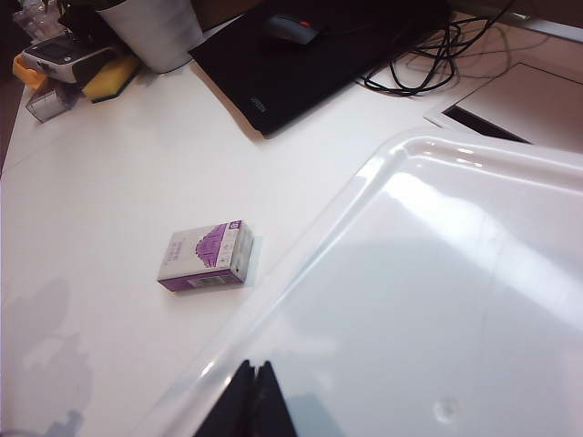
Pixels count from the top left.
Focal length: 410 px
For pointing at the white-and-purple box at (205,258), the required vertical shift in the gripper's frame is down.
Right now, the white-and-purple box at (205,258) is 0.27 m from the gripper tips.
